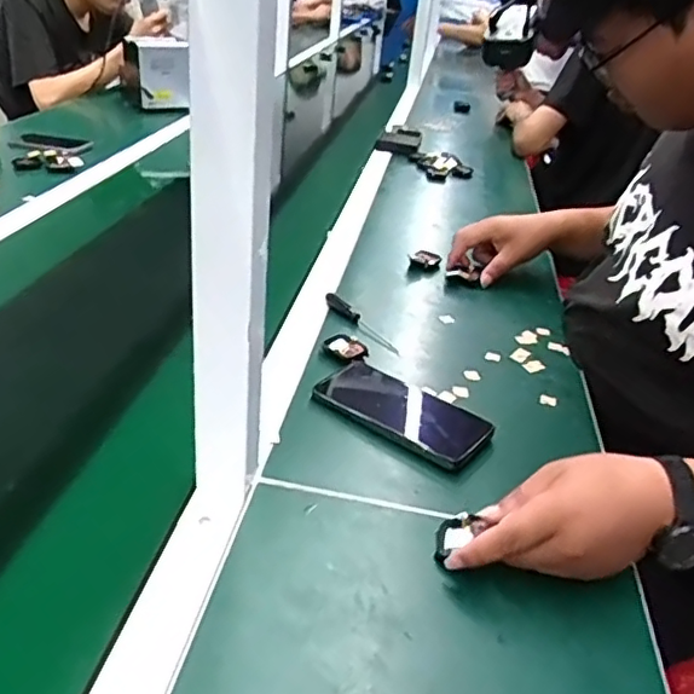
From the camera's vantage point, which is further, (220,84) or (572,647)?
(572,647)

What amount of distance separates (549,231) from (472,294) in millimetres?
138

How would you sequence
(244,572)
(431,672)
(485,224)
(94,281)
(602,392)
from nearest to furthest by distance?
(431,672) < (244,572) < (602,392) < (485,224) < (94,281)

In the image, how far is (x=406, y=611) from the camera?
1.516 feet

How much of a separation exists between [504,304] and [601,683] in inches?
22.18

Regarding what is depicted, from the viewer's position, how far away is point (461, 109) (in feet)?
6.72

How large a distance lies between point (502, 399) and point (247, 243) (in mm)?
383

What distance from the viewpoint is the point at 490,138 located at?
1.93 meters

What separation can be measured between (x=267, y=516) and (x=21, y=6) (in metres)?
1.69

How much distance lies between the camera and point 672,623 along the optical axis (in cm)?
77.1

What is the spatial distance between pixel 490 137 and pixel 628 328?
1.33 m

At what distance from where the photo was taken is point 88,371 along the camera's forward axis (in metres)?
1.27

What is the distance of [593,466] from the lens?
0.48 m

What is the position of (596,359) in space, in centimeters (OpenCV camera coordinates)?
(27.3, 1.4, 75.2)

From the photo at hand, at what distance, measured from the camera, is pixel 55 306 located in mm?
1224

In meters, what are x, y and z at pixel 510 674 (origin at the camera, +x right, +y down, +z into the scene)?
(0.103, 0.205, 0.431)

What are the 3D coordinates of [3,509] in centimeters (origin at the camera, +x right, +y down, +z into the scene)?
(-63.0, 29.8, 125.9)

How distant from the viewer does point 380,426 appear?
0.62 metres

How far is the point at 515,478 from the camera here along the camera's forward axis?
0.67 m

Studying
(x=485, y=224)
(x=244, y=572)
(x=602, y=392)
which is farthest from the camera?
(x=485, y=224)

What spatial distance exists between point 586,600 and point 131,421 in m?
0.41

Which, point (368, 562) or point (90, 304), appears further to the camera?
point (90, 304)

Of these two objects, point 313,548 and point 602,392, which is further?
point 602,392
